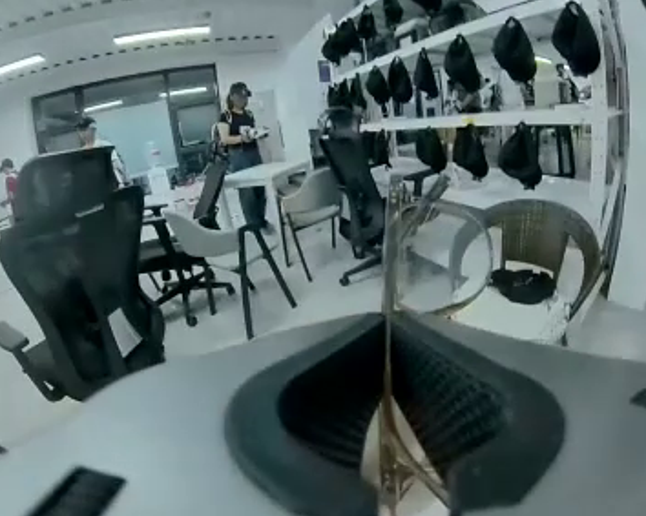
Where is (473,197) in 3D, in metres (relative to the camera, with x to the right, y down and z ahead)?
(0.745, -0.275, 1.212)

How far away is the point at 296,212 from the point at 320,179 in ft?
0.931

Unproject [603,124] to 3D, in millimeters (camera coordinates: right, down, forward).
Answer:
(914, -382, 538)

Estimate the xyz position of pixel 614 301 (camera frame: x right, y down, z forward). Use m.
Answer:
(1.535, 0.365, 1.041)

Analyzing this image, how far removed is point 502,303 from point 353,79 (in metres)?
1.746

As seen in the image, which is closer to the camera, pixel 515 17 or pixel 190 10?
pixel 515 17

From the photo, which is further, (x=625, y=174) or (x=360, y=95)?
(x=360, y=95)

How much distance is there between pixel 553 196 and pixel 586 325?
0.696 m

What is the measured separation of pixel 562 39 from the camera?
1.526 ft

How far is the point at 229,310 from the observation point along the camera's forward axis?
1.925 metres

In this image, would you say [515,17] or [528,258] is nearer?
[515,17]

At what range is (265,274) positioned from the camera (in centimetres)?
228.6

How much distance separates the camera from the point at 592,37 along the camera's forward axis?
39.7 centimetres

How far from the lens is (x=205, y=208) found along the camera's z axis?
1841mm

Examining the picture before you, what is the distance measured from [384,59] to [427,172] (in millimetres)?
776

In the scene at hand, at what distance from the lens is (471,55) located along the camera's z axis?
839mm

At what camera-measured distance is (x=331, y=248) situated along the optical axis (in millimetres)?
2508

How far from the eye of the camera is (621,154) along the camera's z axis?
2.635 feet

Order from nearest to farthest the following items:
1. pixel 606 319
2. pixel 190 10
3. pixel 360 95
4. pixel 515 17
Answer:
pixel 515 17
pixel 606 319
pixel 360 95
pixel 190 10

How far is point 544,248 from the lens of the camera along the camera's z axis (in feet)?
2.900

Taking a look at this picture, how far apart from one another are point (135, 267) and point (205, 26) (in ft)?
10.936

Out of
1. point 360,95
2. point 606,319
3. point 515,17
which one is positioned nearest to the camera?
point 515,17

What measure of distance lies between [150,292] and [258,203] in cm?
139.7
